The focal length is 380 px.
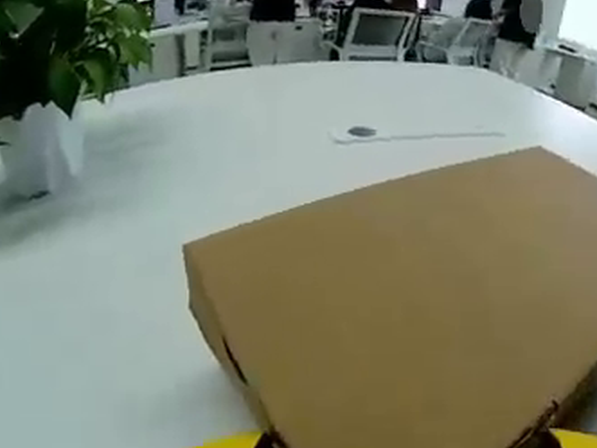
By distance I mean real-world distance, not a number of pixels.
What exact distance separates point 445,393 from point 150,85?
1.051 metres

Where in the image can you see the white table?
[38,364]

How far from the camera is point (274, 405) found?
4.23 inches

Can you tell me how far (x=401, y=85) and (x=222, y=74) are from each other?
0.464m

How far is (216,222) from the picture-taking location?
0.364 m

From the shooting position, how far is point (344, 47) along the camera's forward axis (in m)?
2.490

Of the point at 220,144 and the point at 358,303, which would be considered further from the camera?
the point at 220,144

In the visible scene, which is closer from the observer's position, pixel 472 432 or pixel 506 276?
pixel 472 432

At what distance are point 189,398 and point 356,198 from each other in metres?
0.154

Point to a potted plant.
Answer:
(20, 58)

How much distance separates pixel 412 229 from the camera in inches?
6.73

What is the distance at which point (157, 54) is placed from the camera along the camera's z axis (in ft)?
8.796

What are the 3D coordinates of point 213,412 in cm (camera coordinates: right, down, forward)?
(-5.6, 10.6, 20.1)

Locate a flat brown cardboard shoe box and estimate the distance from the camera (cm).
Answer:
(416, 319), 13.0 cm

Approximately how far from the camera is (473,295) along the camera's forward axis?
0.450 feet

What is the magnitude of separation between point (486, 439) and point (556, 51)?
4.890m

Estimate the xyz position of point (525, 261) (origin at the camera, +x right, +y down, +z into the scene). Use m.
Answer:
(0.104, 0.016, 0.152)

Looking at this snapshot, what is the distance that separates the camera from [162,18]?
446.1 centimetres

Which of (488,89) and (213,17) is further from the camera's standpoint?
(213,17)

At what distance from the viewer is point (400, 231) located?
0.170 metres
